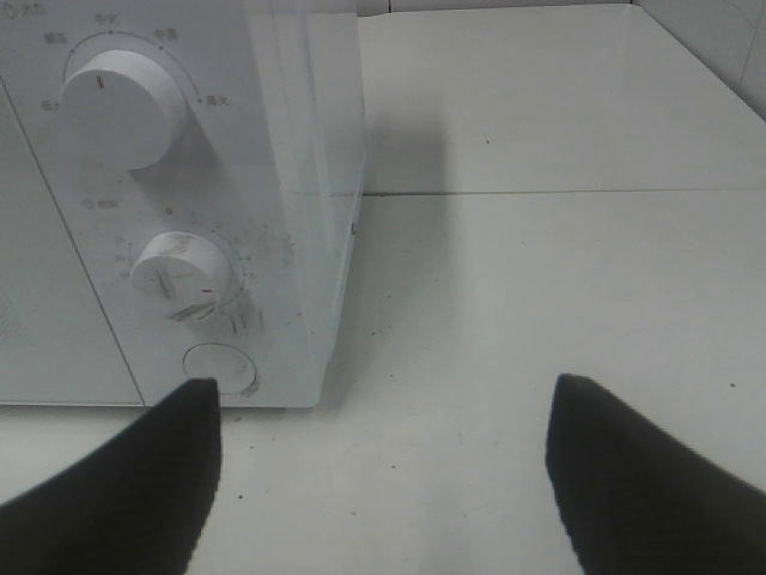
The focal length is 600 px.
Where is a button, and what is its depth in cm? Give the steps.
Location: (222, 362)
Edges: (184, 368), (255, 368)
Apparent size = 255 − 184 = 71 px
Actual size ≈ 3.5 cm
Depth = focal length × actual size / apparent size = 600 × 3.5 / 71 = 29.6 cm
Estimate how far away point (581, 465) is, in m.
0.105
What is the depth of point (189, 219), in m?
0.242
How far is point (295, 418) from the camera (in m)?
0.325
